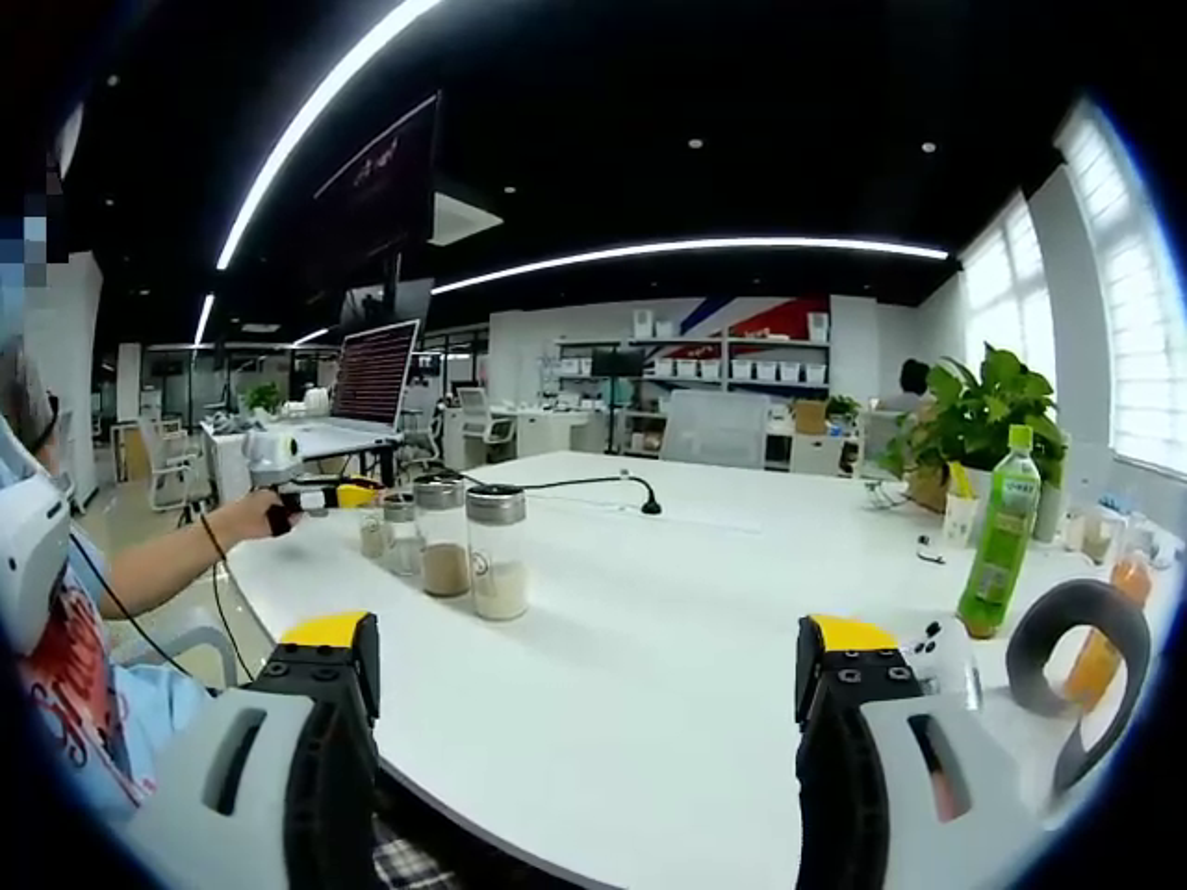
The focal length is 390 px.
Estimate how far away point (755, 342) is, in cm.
485.2
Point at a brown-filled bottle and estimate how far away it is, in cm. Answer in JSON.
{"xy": [442, 540], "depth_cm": 36.6}
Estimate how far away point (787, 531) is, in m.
0.600
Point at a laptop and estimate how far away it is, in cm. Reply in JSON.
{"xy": [371, 381], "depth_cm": 78.9}
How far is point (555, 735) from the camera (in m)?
0.200
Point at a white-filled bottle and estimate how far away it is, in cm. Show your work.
Position in the image: (496, 555)
Opposite edges: (470, 552), (521, 551)
Size in the image = sqrt((521 - 470)^2 + (552 - 551)^2) = 51 px
Actual size ≈ 4.6 cm
Distance from the camera = focal length * actual size / size in the image = 390 * 4.6 / 51 = 35.2 cm
